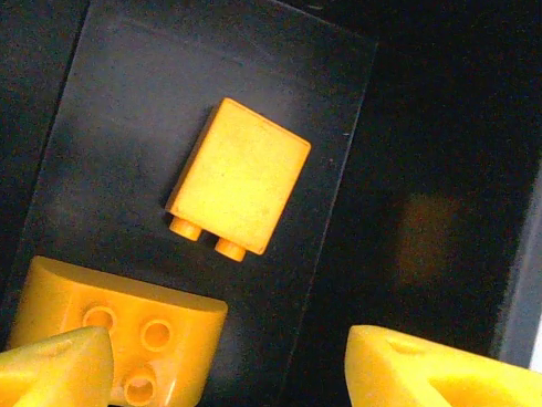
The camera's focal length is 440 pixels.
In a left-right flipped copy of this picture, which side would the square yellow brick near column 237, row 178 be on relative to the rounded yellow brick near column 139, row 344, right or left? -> Left.
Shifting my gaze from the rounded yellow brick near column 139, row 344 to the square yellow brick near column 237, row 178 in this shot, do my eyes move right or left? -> Right.
